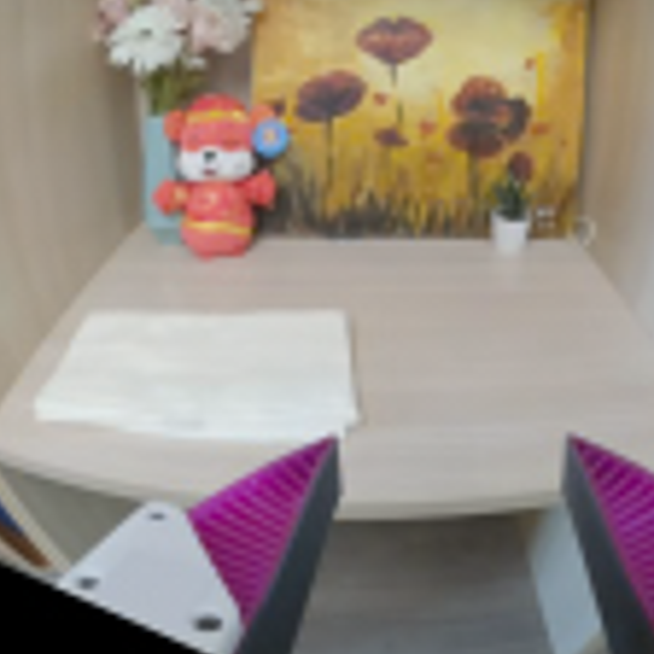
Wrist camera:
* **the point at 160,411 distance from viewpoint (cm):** 45
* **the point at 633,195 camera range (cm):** 53
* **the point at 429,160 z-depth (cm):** 70
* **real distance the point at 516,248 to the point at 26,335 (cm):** 67
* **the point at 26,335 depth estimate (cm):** 53
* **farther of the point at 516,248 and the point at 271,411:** point at 516,248
